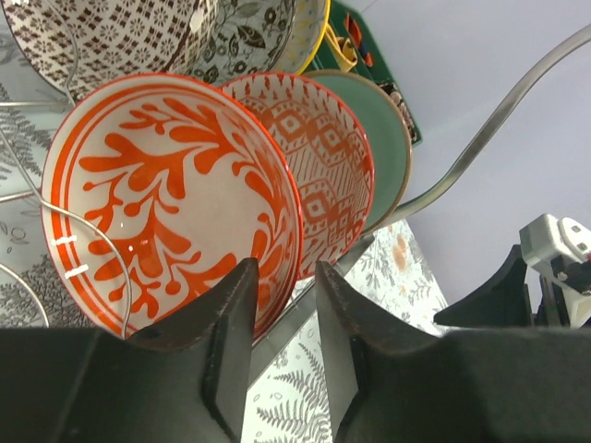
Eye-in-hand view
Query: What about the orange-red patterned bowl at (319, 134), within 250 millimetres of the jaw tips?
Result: yes
